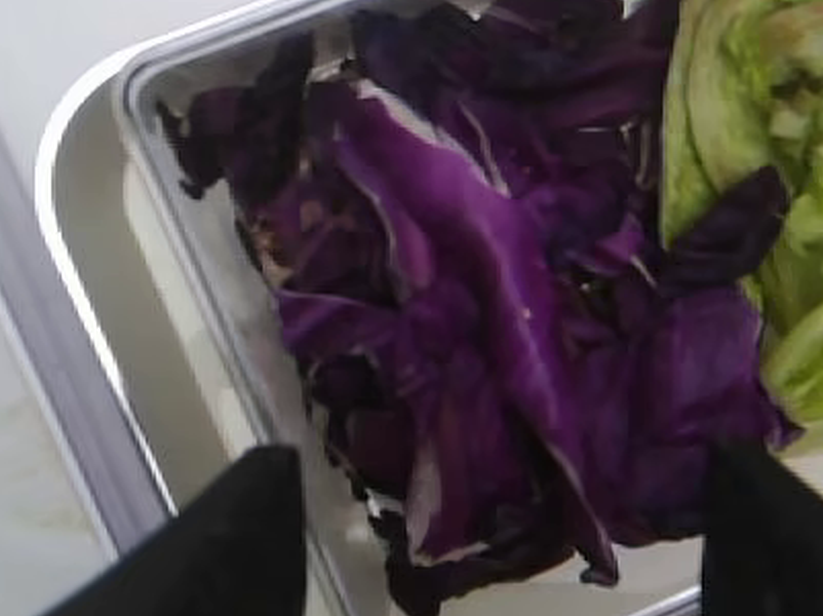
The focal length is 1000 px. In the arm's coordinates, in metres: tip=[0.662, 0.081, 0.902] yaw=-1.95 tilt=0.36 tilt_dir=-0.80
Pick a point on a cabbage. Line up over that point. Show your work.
Cabbage: at (499, 331)
Where the gripper would land: (441, 408)
Error right in the picture: about 0.011 m
Error up in the picture: about 0.015 m
Picture right, in the arm's axes = (cos(yaw), sin(yaw)) = (cos(-1.95), sin(-1.95)) = (-0.370, -0.929)
Picture up, in the arm's axes = (-sin(yaw), cos(yaw)) = (0.929, -0.370)
Move = error right * picture right + error up * picture up = 0.011 * (-0.370, -0.929) + 0.015 * (0.929, -0.370) = (0.010, -0.016) m
Goal = tip + move = (0.662, 0.081) + (0.010, -0.016) = (0.672, 0.065) m
Length of the move = sqrt(0.010^2 + (-0.016)^2) = 0.019 m
Lined up before moving (within 0.02 m)? 0.019 < 0.02, so yes
